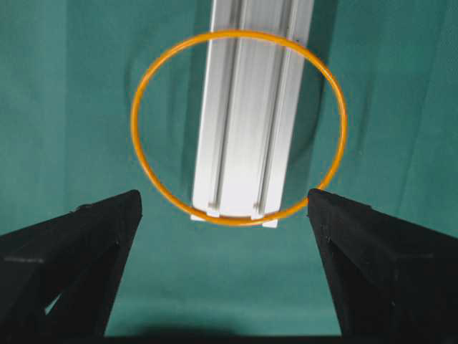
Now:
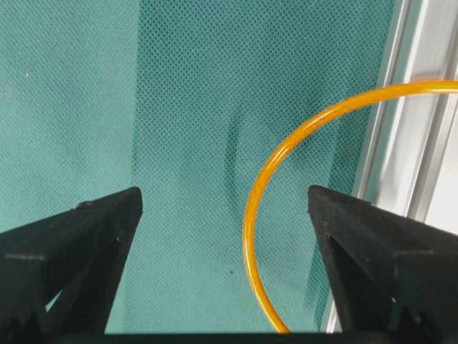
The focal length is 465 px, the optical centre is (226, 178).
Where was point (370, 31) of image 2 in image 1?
[199, 3]
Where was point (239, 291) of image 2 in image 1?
[139, 177]
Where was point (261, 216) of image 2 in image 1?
[148, 124]
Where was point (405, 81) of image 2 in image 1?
[211, 30]
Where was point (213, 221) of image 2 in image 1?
[117, 129]
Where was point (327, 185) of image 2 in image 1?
[186, 101]
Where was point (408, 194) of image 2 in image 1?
[223, 96]
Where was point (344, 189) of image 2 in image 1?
[197, 103]
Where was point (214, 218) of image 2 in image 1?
[118, 127]
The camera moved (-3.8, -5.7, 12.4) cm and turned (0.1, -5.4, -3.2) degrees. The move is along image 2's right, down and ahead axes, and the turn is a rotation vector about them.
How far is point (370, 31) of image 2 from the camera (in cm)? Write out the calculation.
Same point in image 1: (199, 3)
Lens distortion: small
Without the rotation = (199, 3) rotated by (-0.1, 5.4, 3.2) degrees = (253, 4)
Disparity in x = 253 - 370 = -117 px
Pixels from centre = 253 - 226 = 27 px
Depth = (focal length · move right - pixels from centre · move ahead) / disparity = (465 · (-3.8) - 27 · 12.4) / (-117) = (-1767 - 334.8) / (-117) = -2101.8 / (-117) = 18.0 cm
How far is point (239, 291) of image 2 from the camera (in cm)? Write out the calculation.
Same point in image 1: (139, 177)
Lens distortion: small
Without the rotation = (139, 177) rotated by (-0.1, 5.4, 3.2) degrees = (184, 174)
Disparity in y = 174 - 291 = -117 px
Pixels from centre = 174 - 178 = -4 px
Depth = (focal length · move down - pixels from centre · move ahead) / disparity = (465 · (-5.7) - (-4) · 12.4) / (-117) = (-2650.5 - (-49.6)) / (-117) = -2600.9 / (-117) = 22.2 cm
